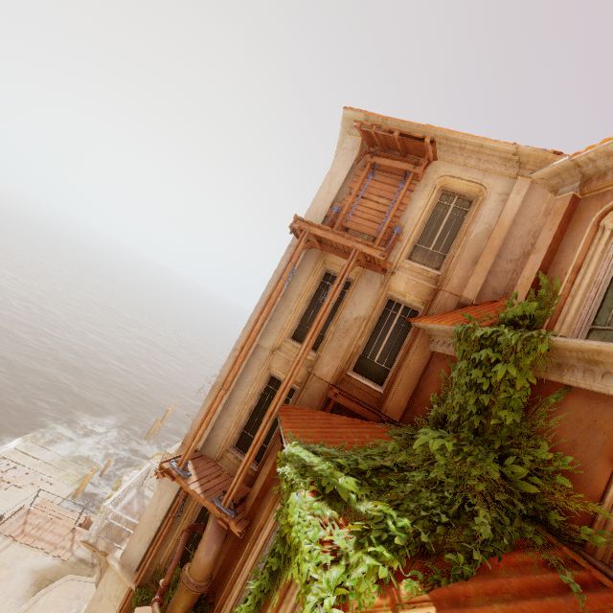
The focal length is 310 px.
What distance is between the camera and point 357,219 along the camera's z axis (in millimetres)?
9844

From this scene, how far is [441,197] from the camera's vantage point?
386 inches

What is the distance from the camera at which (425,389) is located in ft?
25.8

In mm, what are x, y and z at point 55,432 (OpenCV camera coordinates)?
(-24571, 12309, 29953)

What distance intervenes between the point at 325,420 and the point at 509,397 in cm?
412

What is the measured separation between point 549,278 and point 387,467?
4.79 meters

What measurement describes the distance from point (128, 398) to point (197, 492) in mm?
45548

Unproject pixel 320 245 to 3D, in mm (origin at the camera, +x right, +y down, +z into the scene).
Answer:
(432, -1890, 9523)

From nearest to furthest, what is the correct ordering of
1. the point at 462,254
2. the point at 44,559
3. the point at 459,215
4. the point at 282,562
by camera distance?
the point at 282,562 → the point at 462,254 → the point at 459,215 → the point at 44,559

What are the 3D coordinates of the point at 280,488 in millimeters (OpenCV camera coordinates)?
(-596, 4130, 6938)

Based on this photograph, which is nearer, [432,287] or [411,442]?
[411,442]

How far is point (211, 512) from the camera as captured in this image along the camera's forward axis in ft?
25.2

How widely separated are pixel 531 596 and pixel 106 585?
11523 mm

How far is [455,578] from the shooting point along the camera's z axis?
325 centimetres

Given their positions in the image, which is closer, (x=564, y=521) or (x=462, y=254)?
(x=564, y=521)

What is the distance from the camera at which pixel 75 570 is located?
1305 centimetres

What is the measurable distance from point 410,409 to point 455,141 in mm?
7999

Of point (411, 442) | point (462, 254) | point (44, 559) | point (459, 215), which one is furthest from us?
point (44, 559)

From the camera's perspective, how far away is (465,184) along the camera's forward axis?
934 cm

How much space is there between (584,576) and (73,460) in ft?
117

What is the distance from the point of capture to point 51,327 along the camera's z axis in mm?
56688

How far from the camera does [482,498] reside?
432 centimetres

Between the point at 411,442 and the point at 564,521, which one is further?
the point at 411,442
